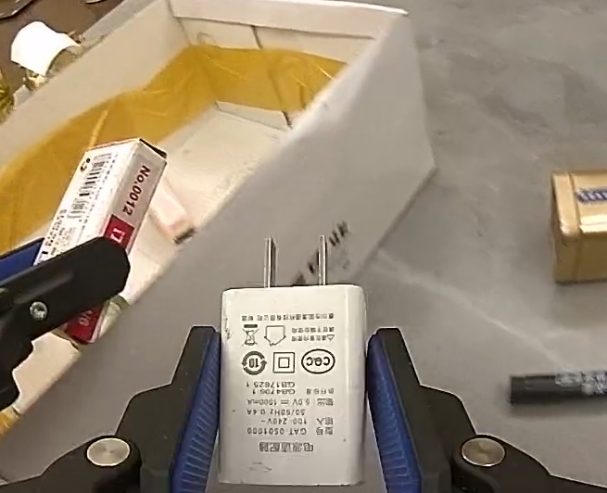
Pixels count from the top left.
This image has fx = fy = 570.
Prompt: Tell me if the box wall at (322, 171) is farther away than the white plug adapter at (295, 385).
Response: Yes

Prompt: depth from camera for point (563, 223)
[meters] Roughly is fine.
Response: I'd estimate 0.27 m.

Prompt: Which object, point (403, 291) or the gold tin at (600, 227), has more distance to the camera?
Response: Looks like point (403, 291).

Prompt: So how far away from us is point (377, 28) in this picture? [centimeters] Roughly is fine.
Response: I'd estimate 31 cm.

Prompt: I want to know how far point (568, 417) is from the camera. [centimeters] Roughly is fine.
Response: That's 25 cm.

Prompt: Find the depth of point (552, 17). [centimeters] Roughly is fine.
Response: 47 cm or so.

